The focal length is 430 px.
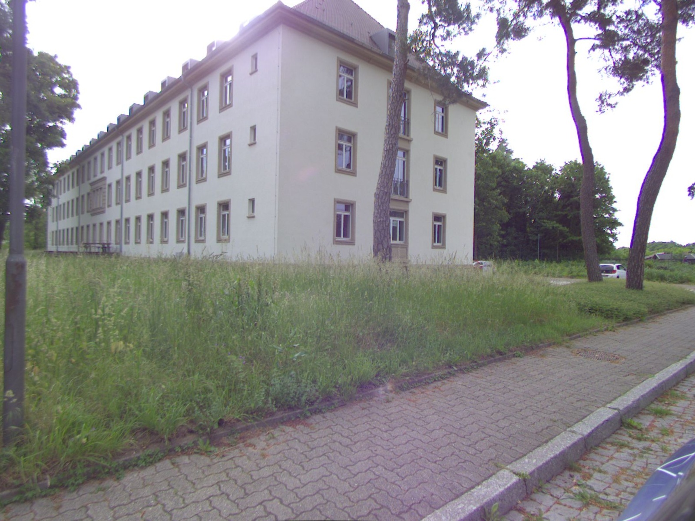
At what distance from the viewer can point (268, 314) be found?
5122 mm

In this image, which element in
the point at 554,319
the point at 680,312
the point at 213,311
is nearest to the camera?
the point at 213,311

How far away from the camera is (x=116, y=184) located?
38.6m

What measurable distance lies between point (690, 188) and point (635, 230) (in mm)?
59687

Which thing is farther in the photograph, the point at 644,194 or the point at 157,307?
the point at 644,194

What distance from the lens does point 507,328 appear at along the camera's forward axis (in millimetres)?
7479

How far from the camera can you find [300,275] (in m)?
7.92

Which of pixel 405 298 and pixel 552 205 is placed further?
pixel 552 205

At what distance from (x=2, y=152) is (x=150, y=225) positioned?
1884cm

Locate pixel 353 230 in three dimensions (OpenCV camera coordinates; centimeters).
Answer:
(28, -153, 2270)

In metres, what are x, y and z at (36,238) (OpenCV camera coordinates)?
(-54.95, -3.77, 73.23)

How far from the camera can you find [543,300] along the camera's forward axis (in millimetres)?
8472

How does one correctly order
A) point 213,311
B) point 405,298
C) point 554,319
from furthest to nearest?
point 554,319 > point 405,298 > point 213,311

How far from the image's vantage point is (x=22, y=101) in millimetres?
2550

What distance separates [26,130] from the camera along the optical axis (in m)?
2.63

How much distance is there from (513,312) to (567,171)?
6483 centimetres

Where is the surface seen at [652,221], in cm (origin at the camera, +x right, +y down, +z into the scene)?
(1025, -126, 1510)

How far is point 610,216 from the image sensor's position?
60.1m

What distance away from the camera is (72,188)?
52623 millimetres

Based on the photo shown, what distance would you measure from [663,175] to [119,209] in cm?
3797

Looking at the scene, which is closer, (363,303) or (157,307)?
(157,307)

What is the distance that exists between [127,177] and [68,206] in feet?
82.5

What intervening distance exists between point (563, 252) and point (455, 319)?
6861 cm
